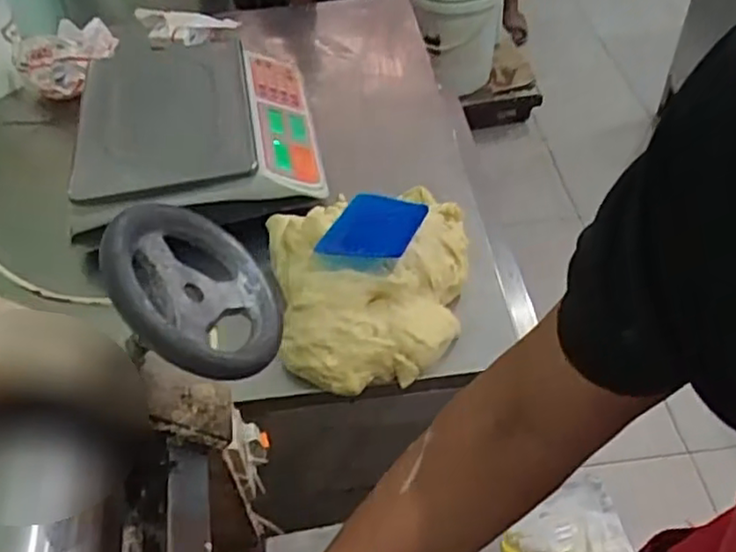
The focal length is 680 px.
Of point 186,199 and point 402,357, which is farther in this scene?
point 186,199

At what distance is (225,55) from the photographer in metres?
1.02

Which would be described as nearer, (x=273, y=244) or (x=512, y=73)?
(x=273, y=244)

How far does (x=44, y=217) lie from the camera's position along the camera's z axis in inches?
42.75

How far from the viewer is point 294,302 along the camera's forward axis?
2.431ft

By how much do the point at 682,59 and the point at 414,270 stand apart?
1963mm

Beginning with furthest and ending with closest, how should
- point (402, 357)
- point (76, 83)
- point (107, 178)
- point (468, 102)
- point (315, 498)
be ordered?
point (468, 102), point (76, 83), point (315, 498), point (107, 178), point (402, 357)

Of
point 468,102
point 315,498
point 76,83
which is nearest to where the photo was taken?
point 315,498

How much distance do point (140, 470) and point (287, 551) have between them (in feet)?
0.72

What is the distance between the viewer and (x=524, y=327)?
1699mm

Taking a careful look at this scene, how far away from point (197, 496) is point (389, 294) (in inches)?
13.44

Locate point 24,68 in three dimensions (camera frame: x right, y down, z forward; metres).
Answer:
(-0.546, -0.330, 1.081)

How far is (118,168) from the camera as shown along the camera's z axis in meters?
0.87

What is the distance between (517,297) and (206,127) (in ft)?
3.01

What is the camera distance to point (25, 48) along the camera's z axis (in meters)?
1.06

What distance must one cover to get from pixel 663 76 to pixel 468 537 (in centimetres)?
235.6

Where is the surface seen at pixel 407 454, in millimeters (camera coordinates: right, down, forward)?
(30, 135, 512)

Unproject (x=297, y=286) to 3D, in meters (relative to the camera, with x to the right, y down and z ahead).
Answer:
(-0.077, 0.012, 0.745)

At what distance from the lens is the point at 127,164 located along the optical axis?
2.923 feet

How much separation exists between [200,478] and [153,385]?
2.88 inches

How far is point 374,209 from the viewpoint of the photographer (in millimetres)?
804

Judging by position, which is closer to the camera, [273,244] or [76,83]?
[273,244]

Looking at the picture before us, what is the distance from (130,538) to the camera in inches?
20.03
